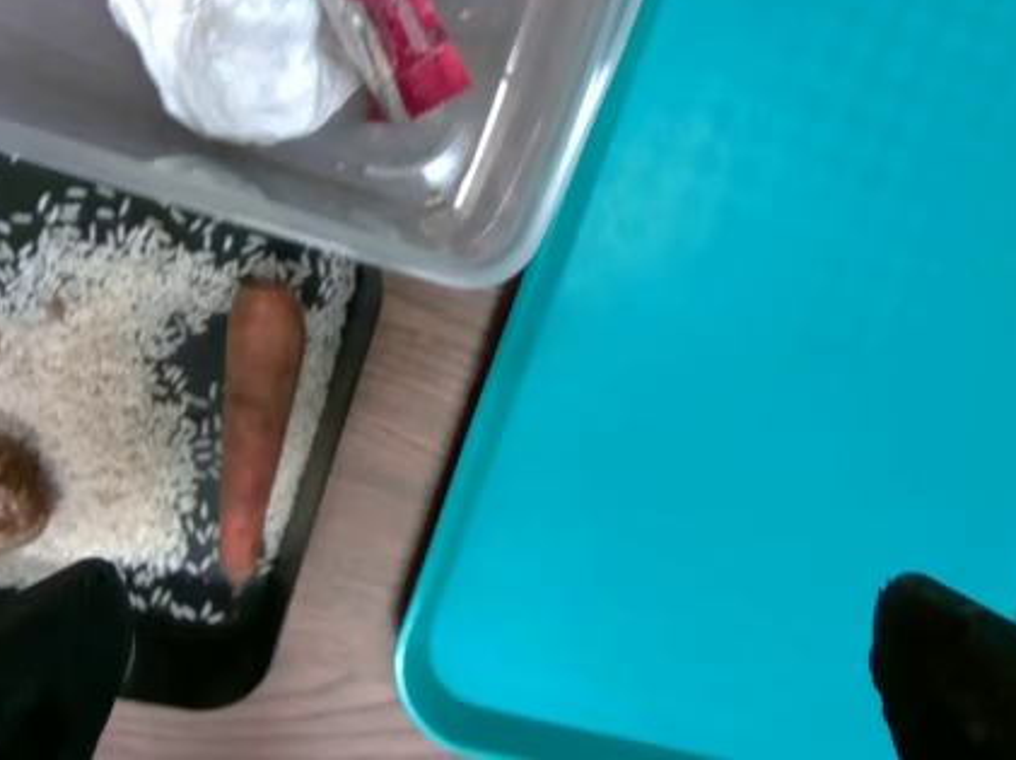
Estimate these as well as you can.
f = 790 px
Set the gripper width for the carrot: how wide is it in cm? Format: JSON
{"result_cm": 2.2}
depth of the carrot
In cm, please. Format: JSON
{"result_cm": 27.3}
